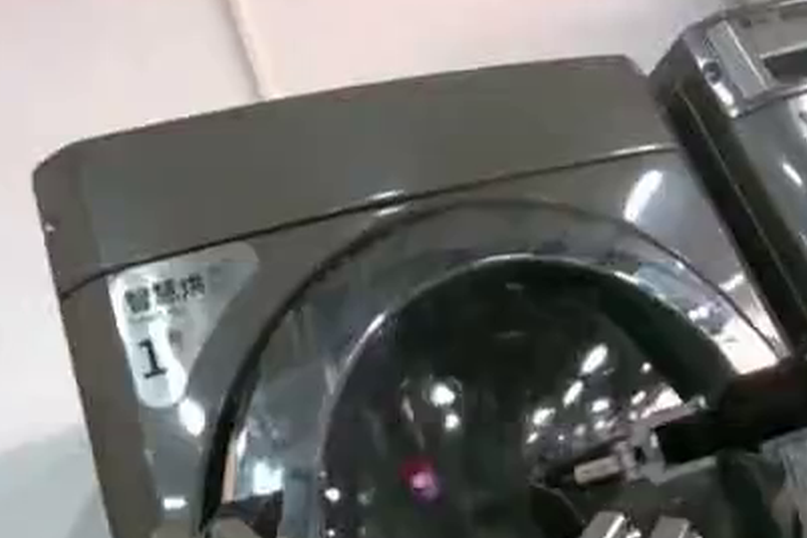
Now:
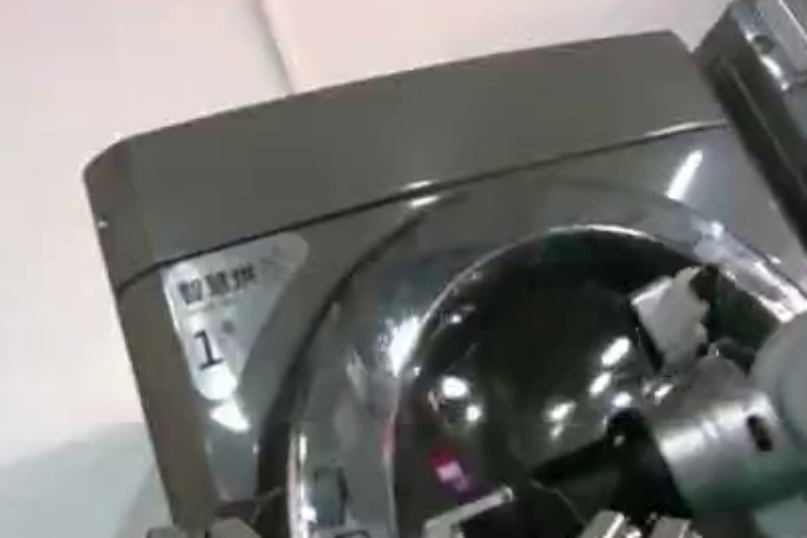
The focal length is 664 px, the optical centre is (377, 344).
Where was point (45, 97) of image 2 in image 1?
[5, 93]
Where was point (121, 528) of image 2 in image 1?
[70, 536]
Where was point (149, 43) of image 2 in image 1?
[115, 43]
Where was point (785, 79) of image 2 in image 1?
[734, 106]
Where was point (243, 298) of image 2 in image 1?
[191, 307]
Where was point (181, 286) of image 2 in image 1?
[128, 293]
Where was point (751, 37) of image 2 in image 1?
[703, 64]
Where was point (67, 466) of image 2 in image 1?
[16, 472]
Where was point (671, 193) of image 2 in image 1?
[622, 215]
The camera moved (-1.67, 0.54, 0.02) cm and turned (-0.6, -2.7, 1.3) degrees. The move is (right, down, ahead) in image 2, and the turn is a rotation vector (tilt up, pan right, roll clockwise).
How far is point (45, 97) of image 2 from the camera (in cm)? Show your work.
In image 1: (5, 93)
Lens distortion: small
Corrected for the turn = (5, 93) rotated by (0.6, 2.7, -1.3) degrees = (38, 99)
Shift in x = 38 - 45 = -7 px, too small to triangulate
Depth ≈ 144.7 cm
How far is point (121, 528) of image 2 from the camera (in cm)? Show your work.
In image 1: (70, 536)
Lens distortion: small
Corrected for the turn = (70, 536) rotated by (0.6, 2.7, -1.3) degrees = (112, 531)
Shift in x = 112 - 121 = -9 px, too small to triangulate
Depth ≈ 118.0 cm
